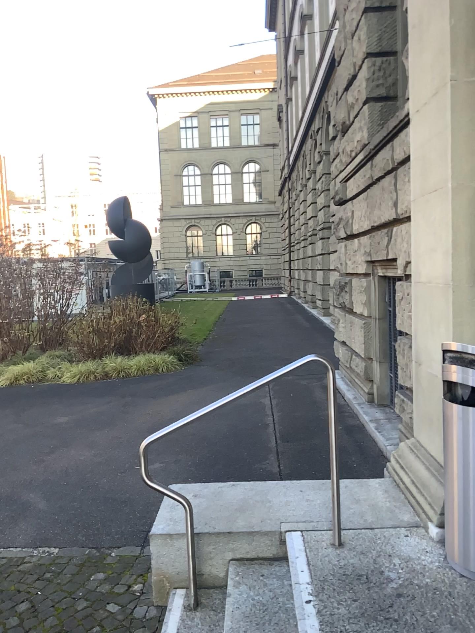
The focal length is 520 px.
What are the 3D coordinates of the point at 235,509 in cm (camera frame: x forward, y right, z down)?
(300, -1, 114)

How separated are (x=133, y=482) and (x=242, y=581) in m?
2.12

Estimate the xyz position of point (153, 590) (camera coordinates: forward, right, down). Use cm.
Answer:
(294, -47, 158)

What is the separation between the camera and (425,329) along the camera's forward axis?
301 centimetres

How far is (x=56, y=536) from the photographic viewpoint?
11.9 ft

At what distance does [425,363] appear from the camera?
2998 millimetres

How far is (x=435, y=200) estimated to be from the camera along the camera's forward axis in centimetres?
282

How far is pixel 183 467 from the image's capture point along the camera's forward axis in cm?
490

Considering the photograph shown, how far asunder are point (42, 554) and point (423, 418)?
2.57 metres

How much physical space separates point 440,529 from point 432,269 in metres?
1.36

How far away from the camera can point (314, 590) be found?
2.30 metres

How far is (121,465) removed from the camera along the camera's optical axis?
4.89m

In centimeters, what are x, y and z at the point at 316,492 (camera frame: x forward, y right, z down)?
(316, 48, 110)

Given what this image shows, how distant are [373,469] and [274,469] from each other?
854 mm

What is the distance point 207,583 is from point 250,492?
1.95 feet

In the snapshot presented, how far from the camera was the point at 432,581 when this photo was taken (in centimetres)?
227

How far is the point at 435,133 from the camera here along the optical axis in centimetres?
275
